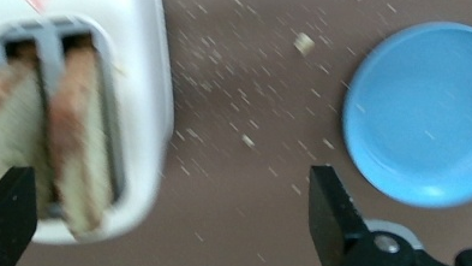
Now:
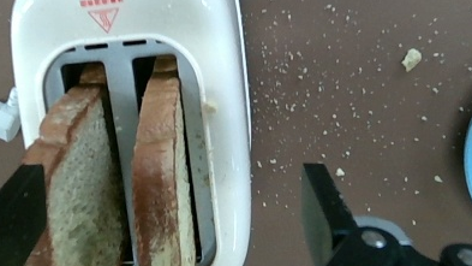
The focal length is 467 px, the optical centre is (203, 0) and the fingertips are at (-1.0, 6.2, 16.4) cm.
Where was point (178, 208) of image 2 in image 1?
[89, 142]
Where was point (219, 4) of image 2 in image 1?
out of view
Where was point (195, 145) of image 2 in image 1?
[112, 104]
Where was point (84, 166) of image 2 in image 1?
[20, 117]
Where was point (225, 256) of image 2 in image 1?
[135, 192]
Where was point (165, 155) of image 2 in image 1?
[77, 98]
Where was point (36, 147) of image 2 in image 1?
out of view
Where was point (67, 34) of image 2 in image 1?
[7, 16]
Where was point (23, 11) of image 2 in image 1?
out of view
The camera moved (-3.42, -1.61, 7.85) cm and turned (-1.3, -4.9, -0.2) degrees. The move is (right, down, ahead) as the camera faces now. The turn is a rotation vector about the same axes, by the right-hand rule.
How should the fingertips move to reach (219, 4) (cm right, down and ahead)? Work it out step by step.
Match in image 1: out of view, so can't triangulate
Estimated depth ≈ 26.1 cm
Right of the camera = (x - centre x) × depth / focal length = (219 - 203) × 26.1 / 467 = 0.9 cm
Down from the camera = (y - centre y) × depth / focal length = (4 - 0) × 26.1 / 467 = 0.2 cm
Offset = (right, down, depth) - fingertips = (0.9, 0.2, 26.1) - (-1.0, 6.2, 16.4) = (1.9, -6.0, 9.7) cm
Is that point where the fingertips would close? no
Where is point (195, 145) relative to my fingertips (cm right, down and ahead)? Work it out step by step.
Match in image 1: (112, 104)
Lens distortion: small
Corrected for the turn = (112, 104) rotated by (1.3, 4.9, 0.2) degrees = (153, 91)
Shift in y = 91 - 145 = -54 px
Pixels from centre = 91 - 0 = 91 px
Depth = (focal length × move down - pixels from centre × move ahead) / shift = (467 × (-1.61) - 91 × 7.85) / (-54) = (-751.87 - 714.35) / (-54) = -1466.22 / (-54) = 27.2 cm
Right of the camera = (x - centre x) × depth / focal length = (195 - 203) × 27.2 / 467 = -0.5 cm
Down from the camera = (y - centre y) × depth / focal length = (145 - 0) × 27.2 / 467 = 8.4 cm
Offset = (right, down, depth) - fingertips = (-0.5, 8.4, 27.2) - (-1.0, 6.2, 16.4) = (0.5, 2.2, 10.8) cm
Is that point where the fingertips would close? no
